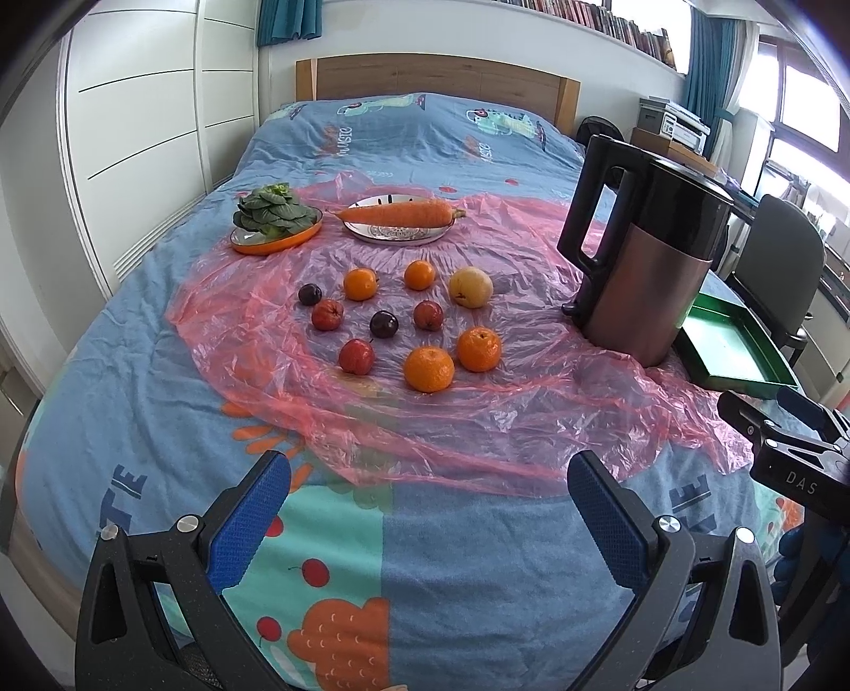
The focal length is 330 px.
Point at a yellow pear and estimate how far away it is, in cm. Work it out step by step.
Location: (470, 287)
Opposite edges: (449, 280), (491, 294)
Apparent size = √((491 - 449)² + (294 - 280)²) = 44 px
Physical size ≈ 5.3 cm
Depth = focal length × physical size / apparent size = 330 × 5.3 / 44 = 39.8 cm
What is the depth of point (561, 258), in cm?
46.1
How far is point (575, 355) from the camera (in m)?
0.33
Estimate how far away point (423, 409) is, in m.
0.28
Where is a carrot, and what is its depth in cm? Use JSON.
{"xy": [399, 213], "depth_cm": 49.2}
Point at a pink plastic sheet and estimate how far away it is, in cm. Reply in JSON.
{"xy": [478, 425], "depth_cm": 26.7}
